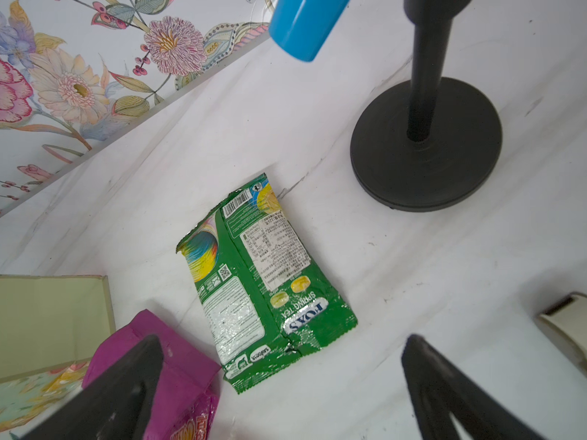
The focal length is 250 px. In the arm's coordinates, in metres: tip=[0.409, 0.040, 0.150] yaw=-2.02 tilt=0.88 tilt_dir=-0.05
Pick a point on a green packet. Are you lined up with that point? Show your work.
Green packet: at (261, 278)
Going straight down, the gripper lands at: (344, 319)
Offset right in the image ≈ -0.069 m
Offset up in the image ≈ 0.033 m
Image right, in the arm's axes = (cos(yaw), sin(yaw)) = (cos(-2.02), sin(-2.02)) = (-0.434, -0.901)
Image up, in the arm's axes = (-sin(yaw), cos(yaw)) = (0.901, -0.434)
Move = offset right * image right + offset up * image up = -0.069 * (-0.434, -0.901) + 0.033 * (0.901, -0.434) = (0.060, 0.048) m
Target = tip + move = (0.409, 0.040) + (0.060, 0.048) = (0.469, 0.088) m
Distance to move = sqrt(0.060^2 + 0.048^2) = 0.077 m
Lined up (within 0.02 m)? 0.077 >= 0.02, so no
